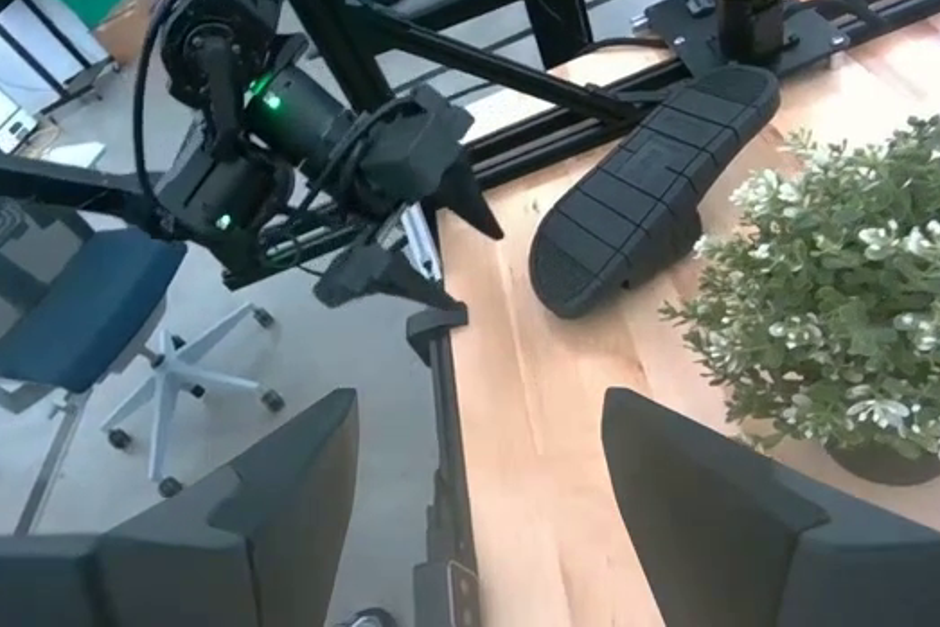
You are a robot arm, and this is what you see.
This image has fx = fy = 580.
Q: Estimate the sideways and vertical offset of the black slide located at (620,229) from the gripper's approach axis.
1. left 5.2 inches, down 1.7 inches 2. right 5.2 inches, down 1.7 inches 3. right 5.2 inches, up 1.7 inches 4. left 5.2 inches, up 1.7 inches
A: 2. right 5.2 inches, down 1.7 inches
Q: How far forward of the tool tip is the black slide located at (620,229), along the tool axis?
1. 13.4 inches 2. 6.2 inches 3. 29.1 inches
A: 1. 13.4 inches
